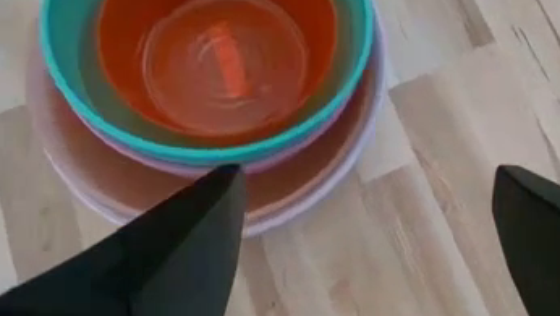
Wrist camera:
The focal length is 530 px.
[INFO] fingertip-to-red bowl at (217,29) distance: 21.9 centimeters.
